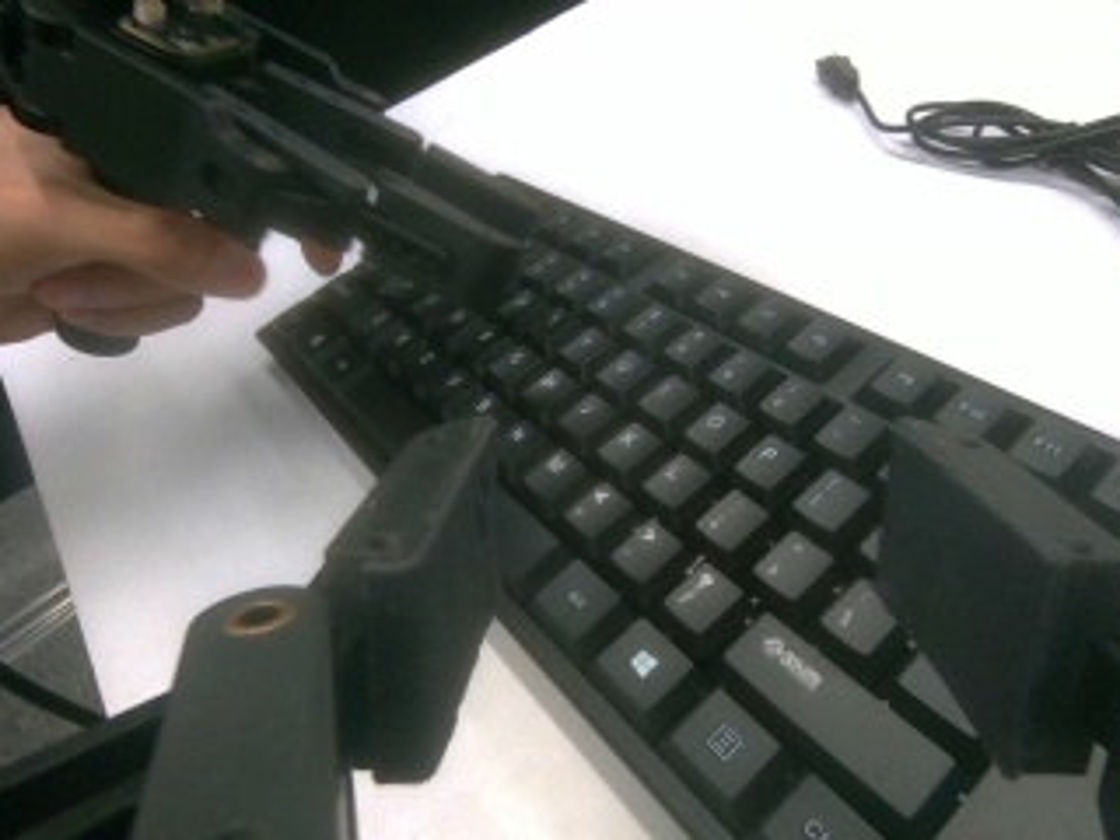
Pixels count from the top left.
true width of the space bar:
1.4 cm
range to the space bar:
13.9 cm
